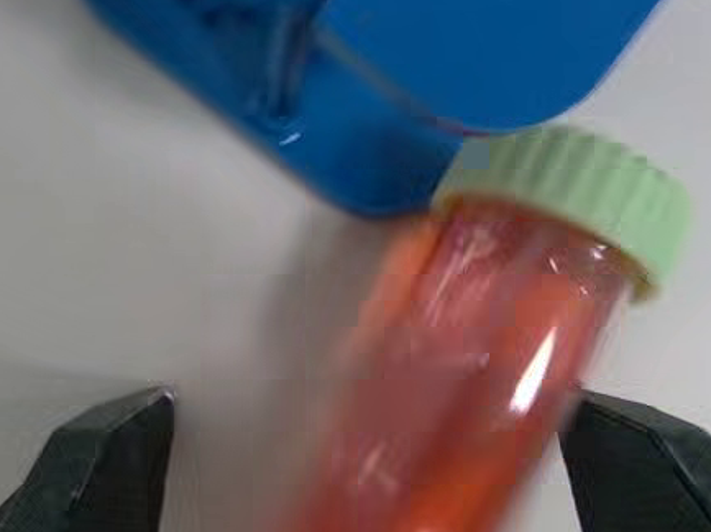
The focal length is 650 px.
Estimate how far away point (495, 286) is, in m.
0.092
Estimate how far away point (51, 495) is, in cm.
6.7
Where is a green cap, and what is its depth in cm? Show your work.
Pixel: (562, 171)
Endpoints: (462, 147), (683, 236)
Apparent size = √((683 - 462)² + (236 - 147)²) = 238 px
True size ≈ 3.4 cm
Depth = focal length × true size / apparent size = 650 × 3.4 / 238 = 9.3 cm
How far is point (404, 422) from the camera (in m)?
0.095
